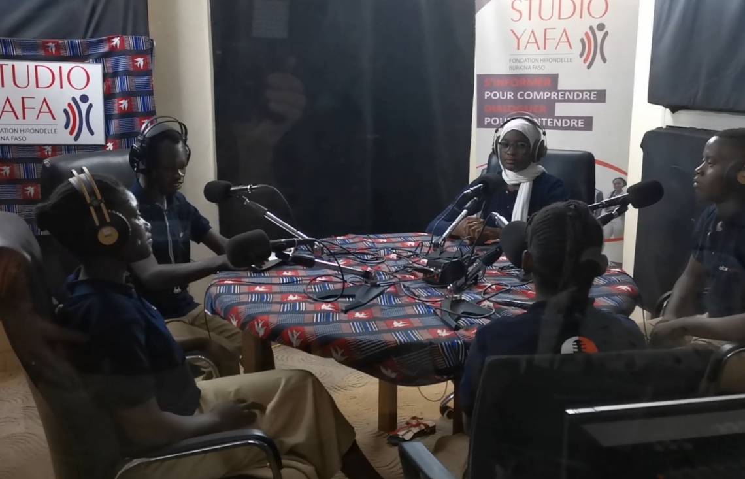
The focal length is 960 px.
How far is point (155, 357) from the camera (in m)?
2.747
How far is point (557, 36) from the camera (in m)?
2.993
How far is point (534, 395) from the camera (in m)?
2.765
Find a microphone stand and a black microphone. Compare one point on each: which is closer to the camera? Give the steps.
Microphone stand: pixel (346, 292), depth ≈ 323.9 cm
Black microphone: pixel (258, 247), depth ≈ 285.9 cm
Compare the depths: 285.9 < 323.9
Closer: black microphone
